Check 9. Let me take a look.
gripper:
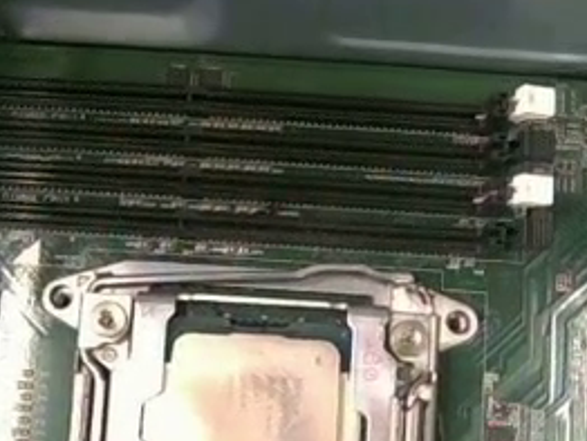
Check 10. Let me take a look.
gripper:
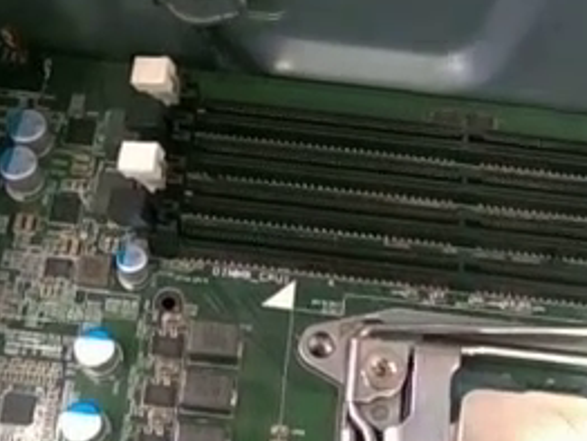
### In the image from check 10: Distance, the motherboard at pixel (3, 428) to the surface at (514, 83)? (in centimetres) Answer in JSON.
{"estimate_cm": 13.3}

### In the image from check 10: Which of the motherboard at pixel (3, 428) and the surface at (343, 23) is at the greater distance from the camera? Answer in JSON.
{"estimate": "surface at (343, 23)"}

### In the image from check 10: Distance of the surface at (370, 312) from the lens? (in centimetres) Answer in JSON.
{"estimate_cm": 18.5}

